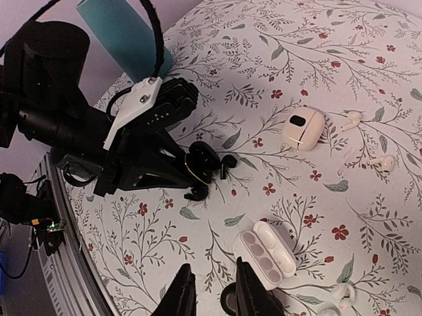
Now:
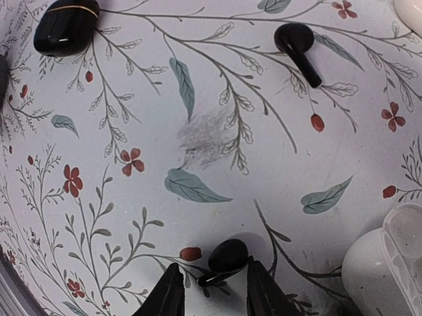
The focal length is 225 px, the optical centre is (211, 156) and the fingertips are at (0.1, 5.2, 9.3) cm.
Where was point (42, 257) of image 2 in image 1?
[114, 244]
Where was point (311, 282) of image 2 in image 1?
[227, 256]
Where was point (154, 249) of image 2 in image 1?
[170, 237]
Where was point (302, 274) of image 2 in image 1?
[223, 252]
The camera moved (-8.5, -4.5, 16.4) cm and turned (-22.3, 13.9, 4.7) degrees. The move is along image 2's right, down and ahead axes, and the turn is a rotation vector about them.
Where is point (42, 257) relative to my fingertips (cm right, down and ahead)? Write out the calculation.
Same point in image 1: (114, 244)
Lens distortion: too large to triangulate
Depth by eye ≈ 12.4 cm
Right of the camera ≈ -12.7 cm
Down from the camera ≈ 7.6 cm
Offset = (right, down, depth) - fingertips = (-12.7, 7.6, 12.4) - (0.1, 5.2, 9.3) = (-12.8, 2.4, 3.1) cm
Would closing now pinch that exact spot? no
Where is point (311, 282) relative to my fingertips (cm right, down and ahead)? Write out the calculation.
Same point in image 1: (227, 256)
Lens distortion: too large to triangulate
Depth by eye ≈ 8.8 cm
Right of the camera ≈ 4.7 cm
Down from the camera ≈ 6.0 cm
Offset = (right, down, depth) - fingertips = (4.7, 6.0, 8.8) - (0.1, 5.2, 9.3) = (4.6, 0.8, -0.5) cm
Would closing now pinch that exact spot? maybe
